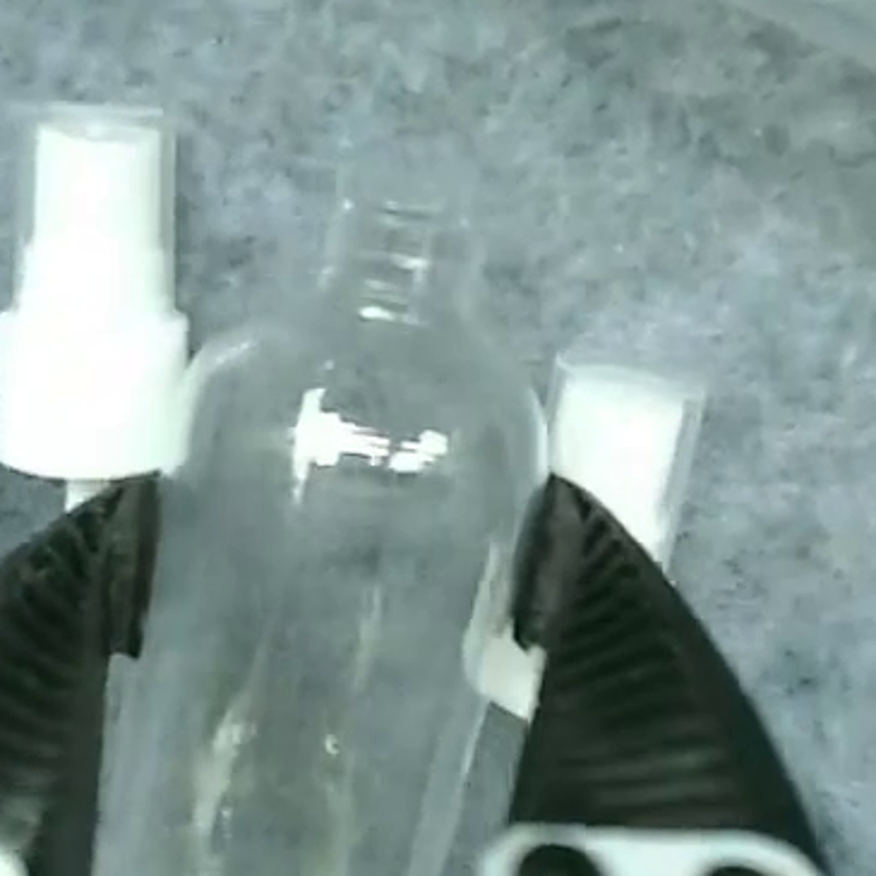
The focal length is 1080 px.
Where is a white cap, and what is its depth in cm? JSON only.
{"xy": [94, 330], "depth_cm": 12.2}
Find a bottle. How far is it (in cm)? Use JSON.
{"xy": [351, 486], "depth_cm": 12.6}
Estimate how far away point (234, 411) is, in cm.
12.7
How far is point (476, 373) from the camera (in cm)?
12.7
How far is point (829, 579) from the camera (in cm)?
13.6
